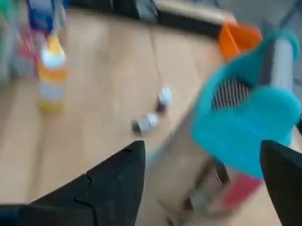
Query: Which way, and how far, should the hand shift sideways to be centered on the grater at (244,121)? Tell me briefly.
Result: For the grater at (244,121): 3 cm to the right.
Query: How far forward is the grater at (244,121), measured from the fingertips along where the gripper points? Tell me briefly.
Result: Looks like 6 cm.
